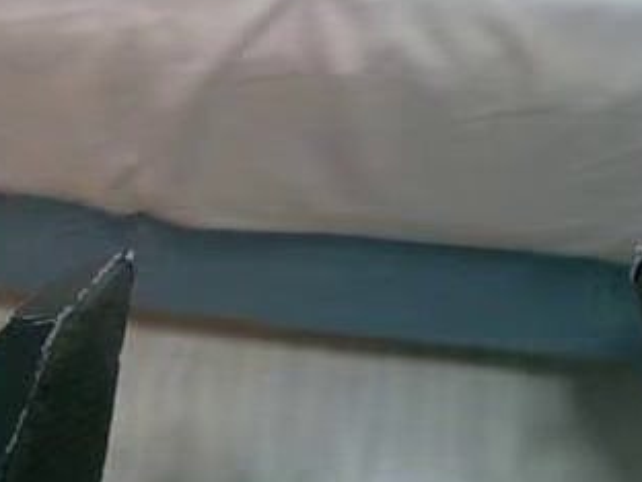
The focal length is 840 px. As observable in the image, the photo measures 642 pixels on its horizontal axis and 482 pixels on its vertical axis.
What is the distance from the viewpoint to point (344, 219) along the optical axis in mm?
391

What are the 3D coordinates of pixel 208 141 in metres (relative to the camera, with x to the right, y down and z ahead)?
(-0.047, -0.042, 0.347)

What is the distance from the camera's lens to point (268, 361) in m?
0.715

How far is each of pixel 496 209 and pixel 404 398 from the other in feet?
1.165

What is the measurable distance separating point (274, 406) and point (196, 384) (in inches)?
2.69

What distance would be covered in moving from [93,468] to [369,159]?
0.879 feet

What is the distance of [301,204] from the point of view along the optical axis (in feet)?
1.257

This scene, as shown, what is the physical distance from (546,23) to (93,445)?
0.256 meters

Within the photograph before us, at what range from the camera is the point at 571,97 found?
320 millimetres

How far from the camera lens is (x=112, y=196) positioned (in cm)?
39.5

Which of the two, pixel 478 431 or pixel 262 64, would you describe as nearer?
pixel 262 64

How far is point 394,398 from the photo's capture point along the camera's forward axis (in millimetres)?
702

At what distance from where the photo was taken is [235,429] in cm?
69.1

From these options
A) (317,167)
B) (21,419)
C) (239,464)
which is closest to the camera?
(21,419)

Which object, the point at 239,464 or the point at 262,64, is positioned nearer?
the point at 262,64

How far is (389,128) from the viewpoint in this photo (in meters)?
0.335

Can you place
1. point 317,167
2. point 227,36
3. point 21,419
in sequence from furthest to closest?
point 317,167
point 227,36
point 21,419

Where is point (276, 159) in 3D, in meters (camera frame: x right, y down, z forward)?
(-0.019, -0.035, 0.355)

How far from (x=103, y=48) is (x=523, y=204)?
18.9 centimetres

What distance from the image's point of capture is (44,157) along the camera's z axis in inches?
14.67

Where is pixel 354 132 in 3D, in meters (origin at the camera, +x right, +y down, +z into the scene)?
(0.014, -0.044, 0.338)

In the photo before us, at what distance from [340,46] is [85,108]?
11.2 centimetres
